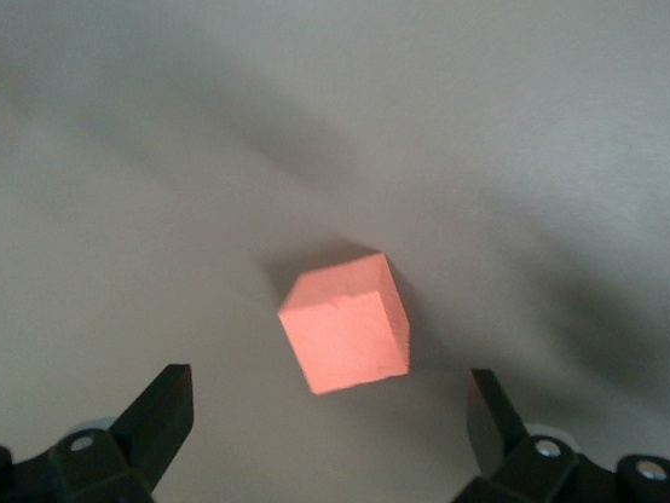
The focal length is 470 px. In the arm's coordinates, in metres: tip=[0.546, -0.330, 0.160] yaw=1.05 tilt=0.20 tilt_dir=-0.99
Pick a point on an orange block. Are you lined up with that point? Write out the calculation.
Orange block: pixel (341, 314)
Where the gripper would land: (366, 246)
Error right in the picture ≈ -0.010 m
Error up in the picture ≈ -0.019 m
Picture right, in the arm's axes = (cos(yaw), sin(yaw)) = (cos(1.05), sin(1.05)) = (0.498, 0.867)
Picture up, in the arm's axes = (-sin(yaw), cos(yaw)) = (-0.867, 0.498)
Move = error right × picture right + error up × picture up = -0.010 × (0.498, 0.867) + (-0.019) × (-0.867, 0.498) = (0.011, -0.018) m
New position = tip + move = (0.546, -0.330) + (0.011, -0.018) = (0.557, -0.348) m
Length of the move = √(0.011² + (-0.018)²) = 0.021 m
Lined up (within 0.02 m)? 0.021 ≥ 0.02, so no
